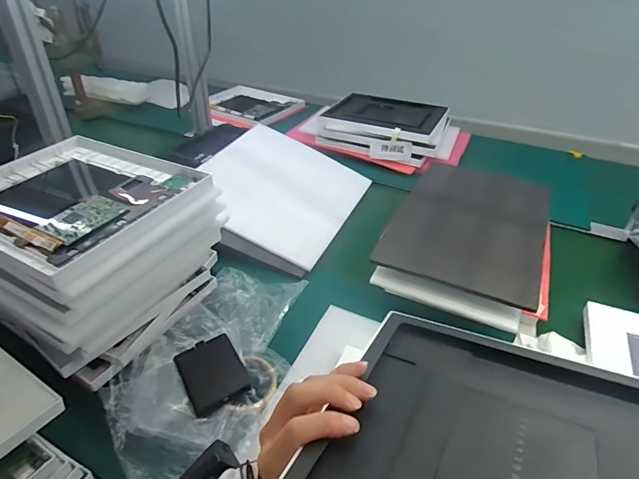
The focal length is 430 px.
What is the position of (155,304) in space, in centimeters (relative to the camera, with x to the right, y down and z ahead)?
(-24.1, 9.5, 63.3)

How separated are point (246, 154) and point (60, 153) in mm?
414

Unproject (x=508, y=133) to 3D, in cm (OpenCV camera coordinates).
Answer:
(58.6, -32.9, 136.1)

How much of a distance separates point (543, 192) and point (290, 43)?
1547 millimetres

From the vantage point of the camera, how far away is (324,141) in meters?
1.181

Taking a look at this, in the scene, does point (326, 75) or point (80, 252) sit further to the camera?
point (326, 75)

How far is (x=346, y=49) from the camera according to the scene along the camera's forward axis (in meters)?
2.345

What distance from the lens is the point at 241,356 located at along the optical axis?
62.6 cm

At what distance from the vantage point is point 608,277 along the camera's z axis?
2.742 feet

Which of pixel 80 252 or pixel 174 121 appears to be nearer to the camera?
pixel 80 252

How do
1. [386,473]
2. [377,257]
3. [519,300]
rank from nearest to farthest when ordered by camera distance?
1. [386,473]
2. [519,300]
3. [377,257]

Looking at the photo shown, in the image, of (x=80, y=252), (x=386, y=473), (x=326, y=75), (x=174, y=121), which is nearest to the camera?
(x=386, y=473)

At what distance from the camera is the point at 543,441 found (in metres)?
0.280

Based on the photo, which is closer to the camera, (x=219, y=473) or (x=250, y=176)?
(x=219, y=473)

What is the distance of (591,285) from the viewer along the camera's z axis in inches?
32.42

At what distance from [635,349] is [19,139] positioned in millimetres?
1365

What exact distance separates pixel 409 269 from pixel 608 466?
0.431 m

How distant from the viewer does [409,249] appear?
28.25 inches

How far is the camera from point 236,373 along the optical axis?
59.9 cm

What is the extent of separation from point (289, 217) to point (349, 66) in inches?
71.61

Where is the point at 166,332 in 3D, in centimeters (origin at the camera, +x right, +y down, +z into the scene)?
(-24.3, 14.7, 68.3)

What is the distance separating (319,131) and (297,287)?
1.994ft

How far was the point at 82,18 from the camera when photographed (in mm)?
1350
